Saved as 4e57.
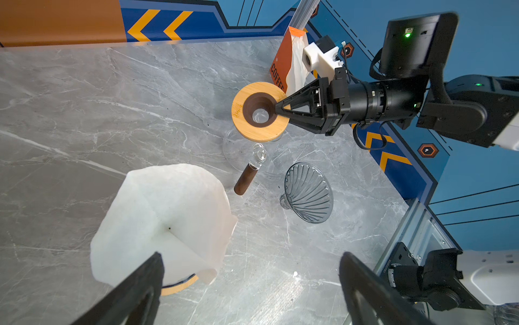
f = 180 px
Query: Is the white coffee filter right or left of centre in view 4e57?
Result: left
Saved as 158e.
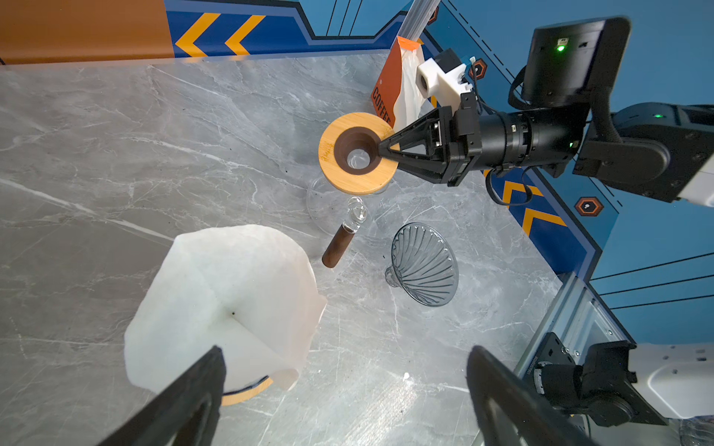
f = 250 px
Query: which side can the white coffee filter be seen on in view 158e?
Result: left
